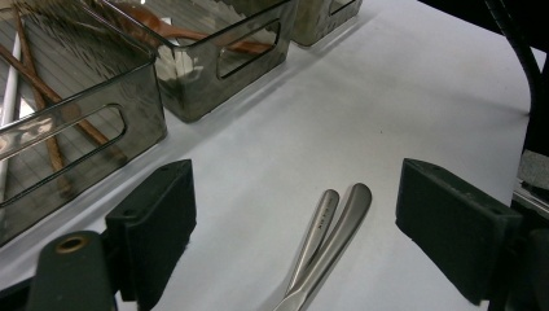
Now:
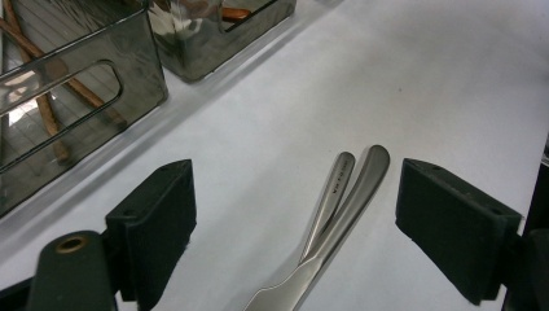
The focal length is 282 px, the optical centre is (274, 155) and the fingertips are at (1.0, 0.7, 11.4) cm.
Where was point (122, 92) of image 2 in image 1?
[125, 131]
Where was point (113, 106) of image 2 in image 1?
[116, 144]
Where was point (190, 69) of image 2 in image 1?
[189, 110]
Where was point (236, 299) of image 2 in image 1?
out of view
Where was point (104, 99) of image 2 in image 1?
[108, 137]
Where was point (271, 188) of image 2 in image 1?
[260, 223]
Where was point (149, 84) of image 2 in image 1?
[150, 124]
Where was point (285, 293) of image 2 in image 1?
out of view
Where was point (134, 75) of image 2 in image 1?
[137, 116]
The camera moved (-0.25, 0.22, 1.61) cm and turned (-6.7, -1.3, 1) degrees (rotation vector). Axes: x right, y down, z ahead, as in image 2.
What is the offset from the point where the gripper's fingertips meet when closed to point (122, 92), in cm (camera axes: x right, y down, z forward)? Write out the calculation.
In image 1: (125, 131)
Lens distortion: small
Without the rotation = (125, 131) rotated by (6.7, 1.3, -1) degrees = (130, 100)
Shift in x = 130 − 122 = 8 px, too small to triangulate
Depth by eye ≈ 17.6 cm
Right of the camera = (x − centre x) × depth / focal length = (122 − 274) × 17.6 / 282 = -9.5 cm
Down from the camera = (y − centre y) × depth / focal length = (92 − 155) × 17.6 / 282 = -3.9 cm
Offset = (right, down, depth) − fingertips = (-9.5, -3.9, 17.6) − (1.0, 0.7, 11.4) = (-10.5, -4.6, 6.2) cm
Between the fingers? no
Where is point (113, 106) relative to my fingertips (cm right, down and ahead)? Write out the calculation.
In image 1: (116, 144)
Lens distortion: small
Without the rotation = (116, 144) rotated by (6.7, 1.3, -1) degrees = (122, 114)
Shift in x = 122 − 113 = 9 px, too small to triangulate
Depth by eye ≈ 17.7 cm
Right of the camera = (x − centre x) × depth / focal length = (113 − 274) × 17.7 / 282 = -10.1 cm
Down from the camera = (y − centre y) × depth / focal length = (106 − 155) × 17.7 / 282 = -3.1 cm
Offset = (right, down, depth) − fingertips = (-10.1, -3.1, 17.7) − (1.0, 0.7, 11.4) = (-11.1, -3.8, 6.3) cm
Between the fingers? no
